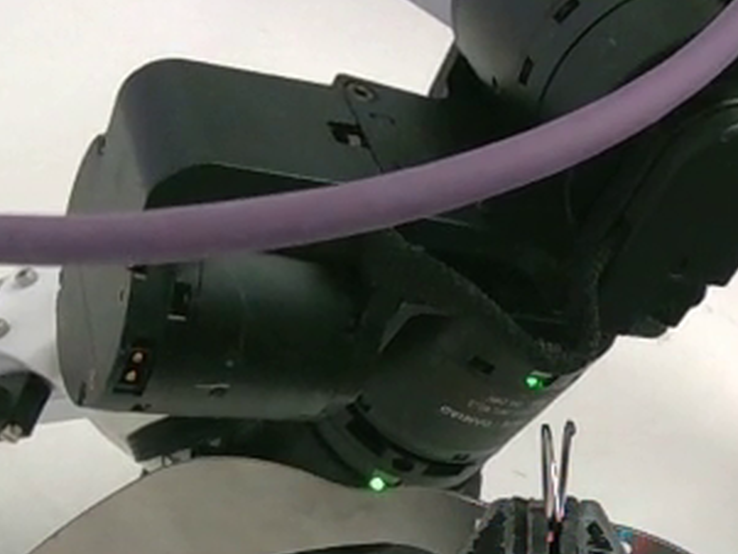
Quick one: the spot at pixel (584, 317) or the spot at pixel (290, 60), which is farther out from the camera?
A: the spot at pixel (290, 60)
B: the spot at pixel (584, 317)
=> A: the spot at pixel (290, 60)
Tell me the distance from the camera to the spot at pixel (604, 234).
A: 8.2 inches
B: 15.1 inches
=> A: 8.2 inches
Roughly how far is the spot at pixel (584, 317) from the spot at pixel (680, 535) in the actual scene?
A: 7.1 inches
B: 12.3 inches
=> B: 12.3 inches
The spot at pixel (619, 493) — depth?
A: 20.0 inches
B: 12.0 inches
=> A: 20.0 inches
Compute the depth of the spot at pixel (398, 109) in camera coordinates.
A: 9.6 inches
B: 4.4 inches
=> A: 9.6 inches
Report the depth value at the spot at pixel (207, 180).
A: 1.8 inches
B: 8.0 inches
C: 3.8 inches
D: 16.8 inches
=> B: 8.0 inches
